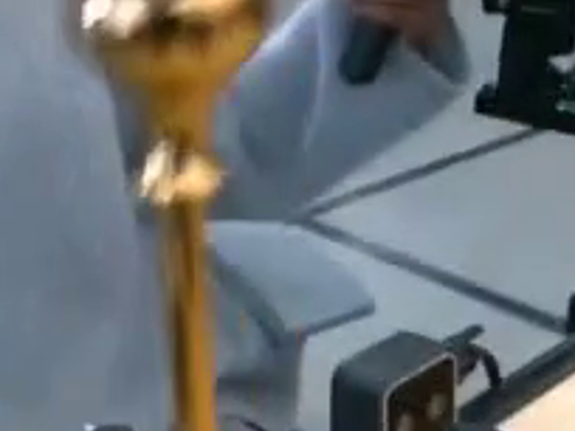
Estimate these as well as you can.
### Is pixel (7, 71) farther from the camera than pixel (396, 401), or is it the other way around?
Pixel (7, 71).

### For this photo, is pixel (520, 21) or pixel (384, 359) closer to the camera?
Pixel (384, 359).

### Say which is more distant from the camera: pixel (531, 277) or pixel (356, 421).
Pixel (531, 277).

